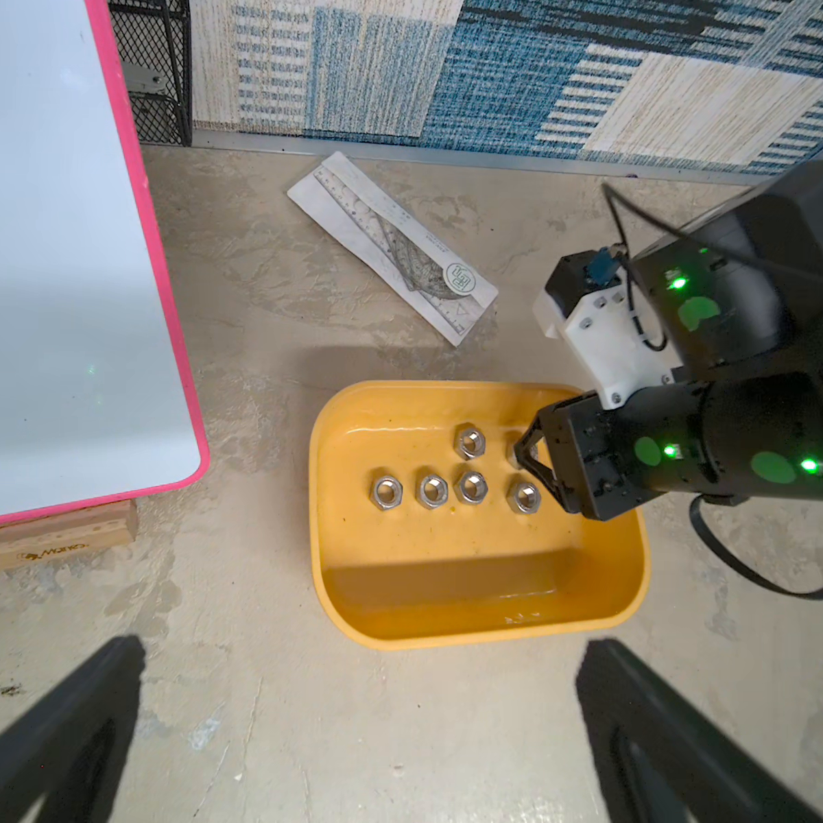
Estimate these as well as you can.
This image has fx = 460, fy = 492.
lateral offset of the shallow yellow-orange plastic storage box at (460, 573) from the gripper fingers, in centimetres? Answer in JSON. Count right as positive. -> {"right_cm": 6.8}
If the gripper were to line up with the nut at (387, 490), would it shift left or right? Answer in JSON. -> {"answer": "right"}
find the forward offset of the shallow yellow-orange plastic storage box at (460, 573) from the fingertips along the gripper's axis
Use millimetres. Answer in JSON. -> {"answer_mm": 201}
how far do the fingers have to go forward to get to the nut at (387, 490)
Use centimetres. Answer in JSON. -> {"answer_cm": 23.5}
